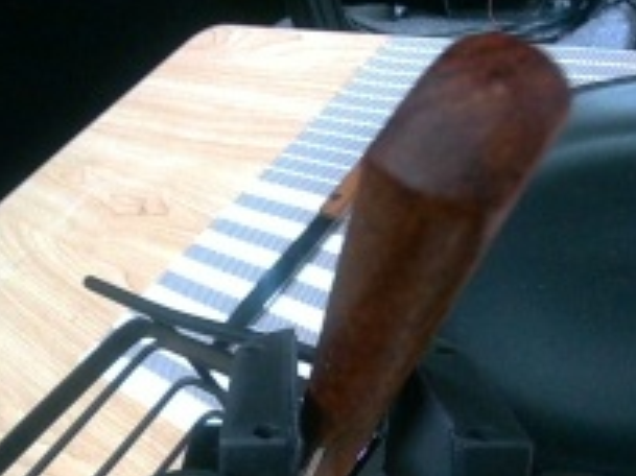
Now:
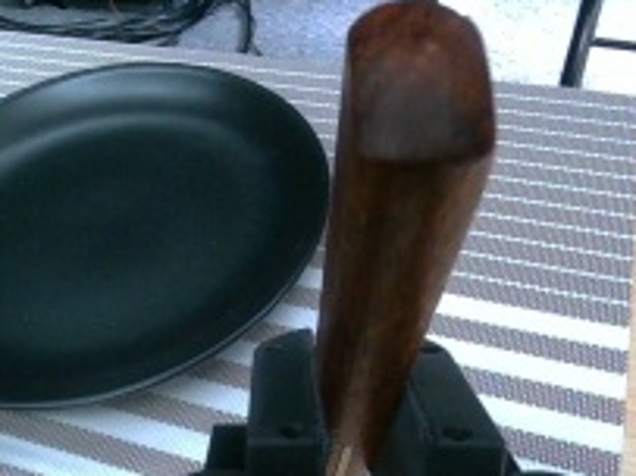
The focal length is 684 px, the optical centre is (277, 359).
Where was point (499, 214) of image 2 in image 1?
out of view
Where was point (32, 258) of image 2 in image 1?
[539, 299]
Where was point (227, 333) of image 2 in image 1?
out of view
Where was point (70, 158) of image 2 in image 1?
[578, 184]
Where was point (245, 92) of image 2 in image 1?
out of view
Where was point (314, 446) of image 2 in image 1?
on the gripper
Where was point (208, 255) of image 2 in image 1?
out of view
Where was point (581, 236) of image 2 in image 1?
out of view
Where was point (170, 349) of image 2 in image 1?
out of view
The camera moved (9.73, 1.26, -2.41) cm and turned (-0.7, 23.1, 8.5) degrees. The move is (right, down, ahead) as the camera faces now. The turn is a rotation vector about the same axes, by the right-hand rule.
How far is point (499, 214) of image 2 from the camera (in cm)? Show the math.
Same point in image 1: out of view, so can't triangulate
Estimated depth ≈ 30.6 cm
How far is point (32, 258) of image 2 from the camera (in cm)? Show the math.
Same point in image 1: (539, 299)
Lens distortion: small
Corrected for the turn = (539, 299) rotated by (0.7, -23.1, -8.5) degrees = (241, 279)
Disparity in x = 241 − 32 = 209 px
Pixels from centre = 241 − 277 = -36 px
Depth = (focal length × move right − pixels from centre × move ahead) / disparity = (684 × 9.73 − (-36) × (-2.41)) / 209 = (6655.32 − 86.76) / 209 = 6568.56 / 209 = 31.4 cm
